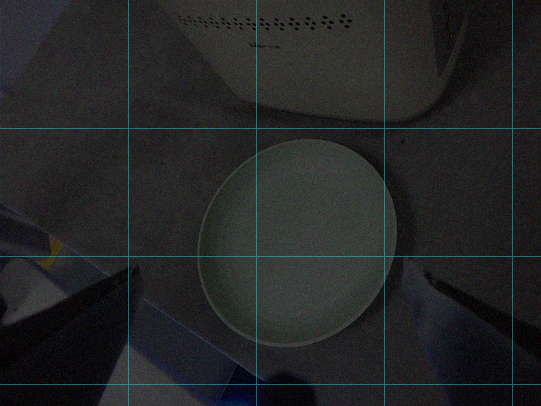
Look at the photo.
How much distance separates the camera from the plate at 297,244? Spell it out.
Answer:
thirty-seven centimetres
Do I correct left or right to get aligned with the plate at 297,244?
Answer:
right
